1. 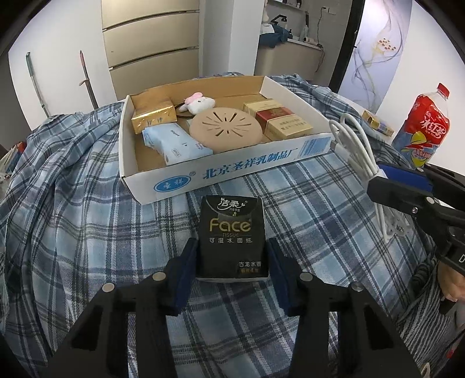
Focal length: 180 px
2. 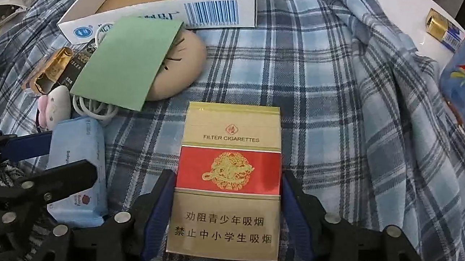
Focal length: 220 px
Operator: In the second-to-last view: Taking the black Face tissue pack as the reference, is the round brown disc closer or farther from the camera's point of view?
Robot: farther
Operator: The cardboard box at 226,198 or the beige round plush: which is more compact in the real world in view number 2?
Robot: the beige round plush
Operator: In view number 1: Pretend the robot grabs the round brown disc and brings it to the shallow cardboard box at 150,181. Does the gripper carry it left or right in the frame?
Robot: left
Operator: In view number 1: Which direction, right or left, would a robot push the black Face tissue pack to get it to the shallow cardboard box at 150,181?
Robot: left
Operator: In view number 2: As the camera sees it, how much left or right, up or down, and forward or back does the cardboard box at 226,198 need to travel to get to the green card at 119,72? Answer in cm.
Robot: left by 8.2 centimetres, then up by 7.5 centimetres, then forward by 5.3 centimetres
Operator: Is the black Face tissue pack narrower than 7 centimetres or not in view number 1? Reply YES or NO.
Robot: YES
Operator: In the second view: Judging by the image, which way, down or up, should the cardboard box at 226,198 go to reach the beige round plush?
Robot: up
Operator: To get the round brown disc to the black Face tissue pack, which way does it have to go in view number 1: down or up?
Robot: down
